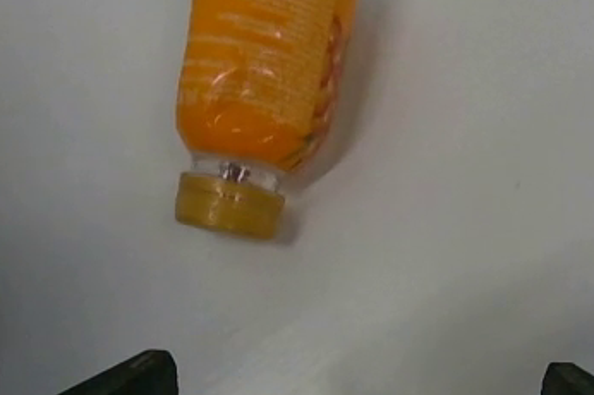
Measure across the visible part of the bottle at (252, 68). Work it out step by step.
Physical span ~ 5.7 cm
Opposite edges: (183, 57), (339, 83)
Span in pixels = sqrt((339 - 183)**2 + (83 - 57)**2) = 158 px
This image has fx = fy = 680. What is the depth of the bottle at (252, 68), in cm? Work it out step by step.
Depth = focal length * physical span / span in pixels = 680 * 5.7 / 158 = 24.5 cm
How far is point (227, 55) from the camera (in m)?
0.23
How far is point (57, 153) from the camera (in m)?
0.30
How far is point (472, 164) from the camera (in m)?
0.27
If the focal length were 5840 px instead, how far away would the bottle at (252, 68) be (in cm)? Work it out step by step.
Depth = focal length * physical span / span in pixels = 5840 * 5.7 / 158 = 210.7 cm
